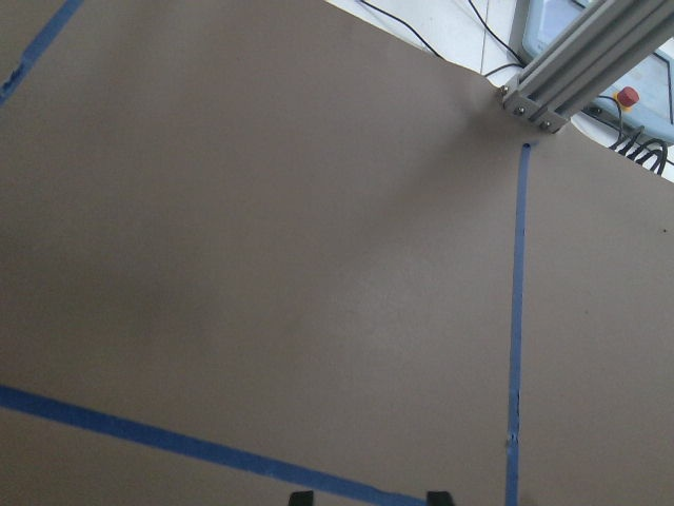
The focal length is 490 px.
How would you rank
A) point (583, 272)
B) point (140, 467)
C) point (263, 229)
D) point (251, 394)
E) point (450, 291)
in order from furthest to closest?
point (583, 272) > point (450, 291) > point (263, 229) > point (251, 394) > point (140, 467)

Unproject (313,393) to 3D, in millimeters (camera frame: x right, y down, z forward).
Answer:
(-15, 85, 303)

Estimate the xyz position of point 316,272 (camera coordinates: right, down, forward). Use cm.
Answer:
(-1.5, 1.1, 33.8)

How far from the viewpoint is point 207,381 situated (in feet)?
0.93

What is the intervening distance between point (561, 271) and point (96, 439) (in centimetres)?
37.7

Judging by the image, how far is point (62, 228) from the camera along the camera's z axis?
0.940 feet

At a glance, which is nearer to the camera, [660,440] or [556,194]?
[660,440]

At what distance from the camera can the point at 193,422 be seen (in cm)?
27.2

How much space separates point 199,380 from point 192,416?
0.067 feet

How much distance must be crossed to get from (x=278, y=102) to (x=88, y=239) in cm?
17.7

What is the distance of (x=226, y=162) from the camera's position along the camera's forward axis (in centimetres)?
34.6

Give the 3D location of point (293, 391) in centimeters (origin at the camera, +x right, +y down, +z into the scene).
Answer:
(-2.7, 8.3, 29.9)

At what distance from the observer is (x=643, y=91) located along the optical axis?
0.77 meters

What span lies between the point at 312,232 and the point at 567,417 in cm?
23.8

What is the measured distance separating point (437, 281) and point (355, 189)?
0.312ft

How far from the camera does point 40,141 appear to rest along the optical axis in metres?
0.30

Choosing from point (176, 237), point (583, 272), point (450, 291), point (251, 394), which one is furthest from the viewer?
point (583, 272)

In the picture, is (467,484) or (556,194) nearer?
(467,484)

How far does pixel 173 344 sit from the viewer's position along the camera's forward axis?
28.5 cm

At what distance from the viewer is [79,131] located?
1.030 ft

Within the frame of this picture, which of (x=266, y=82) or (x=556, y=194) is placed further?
(x=556, y=194)

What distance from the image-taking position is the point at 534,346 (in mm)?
386

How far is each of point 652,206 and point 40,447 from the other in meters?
0.58
